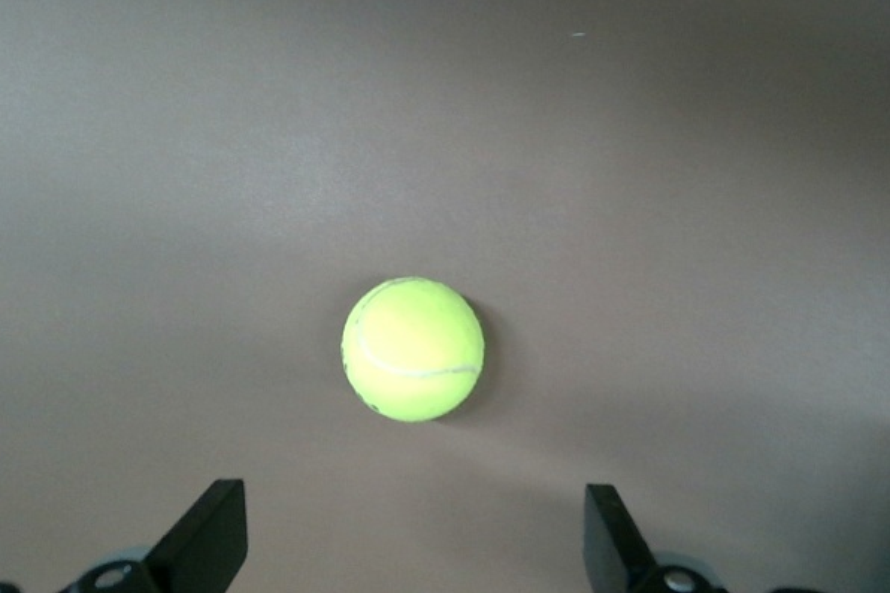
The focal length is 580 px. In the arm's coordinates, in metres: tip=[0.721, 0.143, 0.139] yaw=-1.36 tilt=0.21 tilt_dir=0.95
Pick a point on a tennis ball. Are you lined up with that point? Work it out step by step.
Tennis ball: pixel (412, 342)
Spot straight below the gripper: (472, 410)
Gap right in the picture ≈ -0.019 m
Gap up in the picture ≈ 0.039 m
Picture right, in the arm's axes = (cos(yaw), sin(yaw)) = (cos(-1.36), sin(-1.36)) = (0.209, -0.978)
Picture up, in the arm's axes = (-sin(yaw), cos(yaw)) = (0.978, 0.209)
Move = gap right × picture right + gap up × picture up = -0.019 × (0.209, -0.978) + 0.039 × (0.978, 0.209) = (0.034, 0.027) m
New position = tip + move = (0.721, 0.143) + (0.034, 0.027) = (0.755, 0.170) m
Distance to move = √(0.034² + 0.027²) = 0.043 m
Lined up (within 0.02 m)? 0.043 ≥ 0.02, so no
